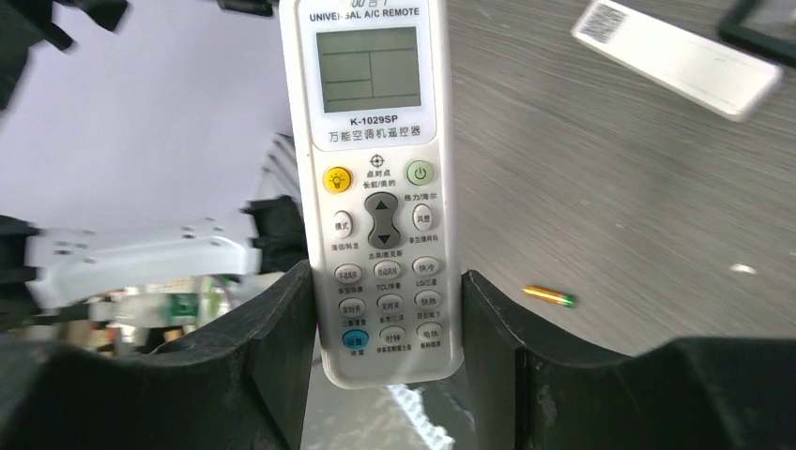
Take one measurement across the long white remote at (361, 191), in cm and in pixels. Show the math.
Real size ≈ 4.7 cm
Endpoints: (301, 195), (453, 185)
Size in the image = √((453 − 301)² + (195 − 185)²) = 152 px
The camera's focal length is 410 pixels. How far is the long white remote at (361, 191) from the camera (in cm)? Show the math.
Depth = focal length × real size / size in the image = 410 × 4.7 / 152 = 12.7 cm
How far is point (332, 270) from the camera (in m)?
0.129
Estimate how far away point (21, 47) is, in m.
0.215
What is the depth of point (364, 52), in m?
0.119
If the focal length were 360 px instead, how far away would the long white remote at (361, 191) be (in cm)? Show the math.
Depth = focal length × real size / size in the image = 360 × 4.7 / 152 = 11.1 cm
